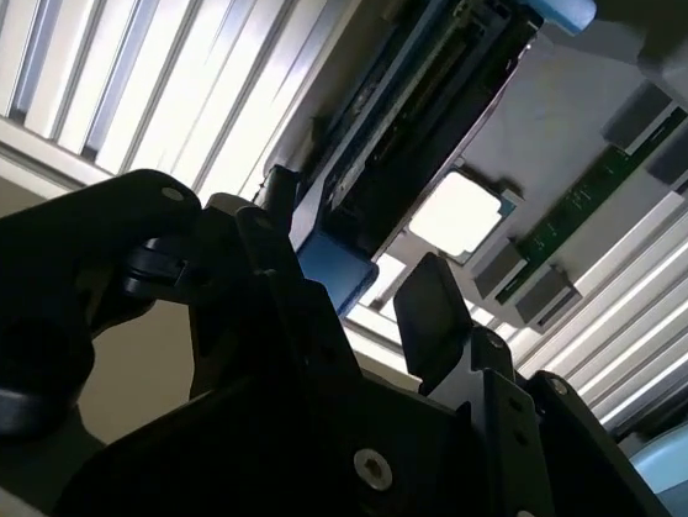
**Question:** Please report the distance between the lens and point column 286, row 58.
A: 0.116 meters B: 0.249 meters C: 0.532 meters D: 1.140 meters
**Answer:** B: 0.249 meters

**Question:** camera to point column 576, row 359 distance pls
A: 0.620 meters B: 0.357 meters
**Answer:** B: 0.357 meters

**Question:** Find the distance between point column 202, row 239 and the camera.
A: 0.067 meters B: 0.103 meters C: 0.157 meters
**Answer:** B: 0.103 meters

**Question:** how far between point column 576, row 359 and point column 286, row 58
A: 0.171 meters B: 0.286 meters
**Answer:** B: 0.286 meters

